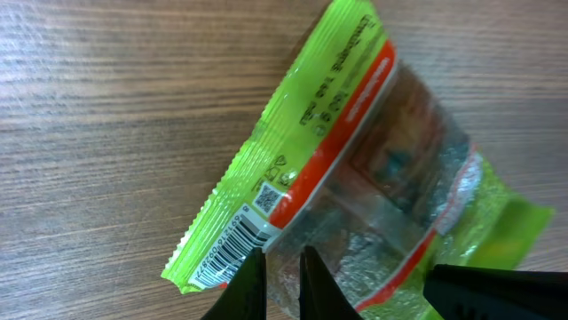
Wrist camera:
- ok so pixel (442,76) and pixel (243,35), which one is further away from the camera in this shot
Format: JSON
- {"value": "pixel (442,76)"}
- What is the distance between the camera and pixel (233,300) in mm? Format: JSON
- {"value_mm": 62}
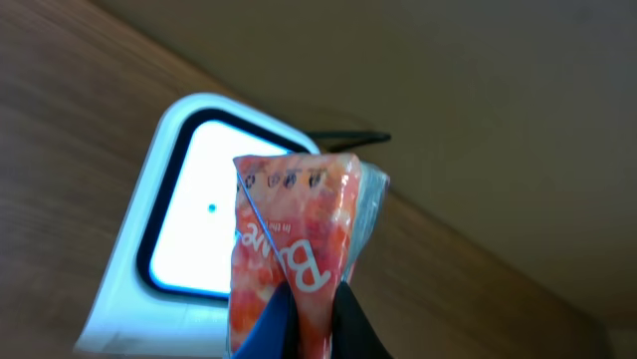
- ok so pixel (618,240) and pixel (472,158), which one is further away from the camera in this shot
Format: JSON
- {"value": "pixel (618,240)"}
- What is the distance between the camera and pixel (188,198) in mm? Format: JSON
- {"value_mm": 139}
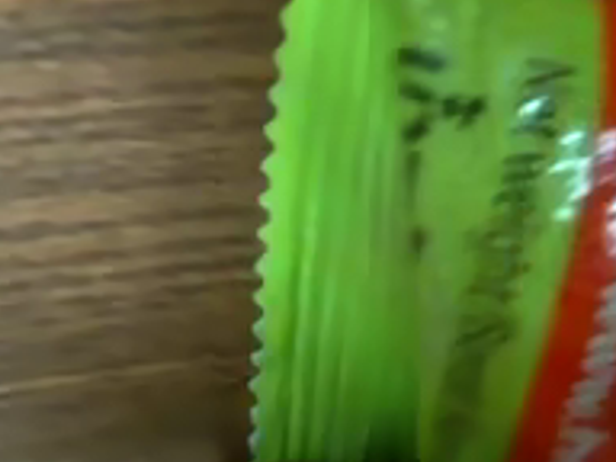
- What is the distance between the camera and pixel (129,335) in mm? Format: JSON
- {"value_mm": 86}
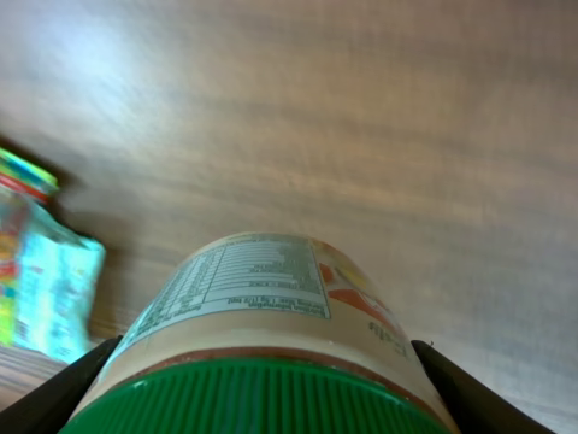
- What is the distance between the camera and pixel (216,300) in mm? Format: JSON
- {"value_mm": 66}
